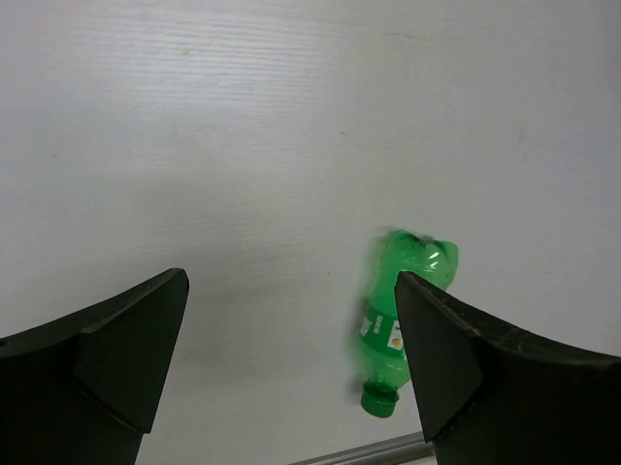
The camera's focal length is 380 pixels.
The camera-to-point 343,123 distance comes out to 12.0 inches.
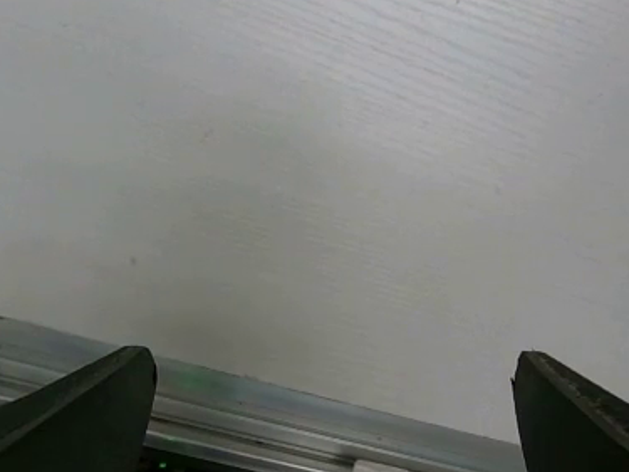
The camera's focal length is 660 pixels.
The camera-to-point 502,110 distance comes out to 12.7 inches.
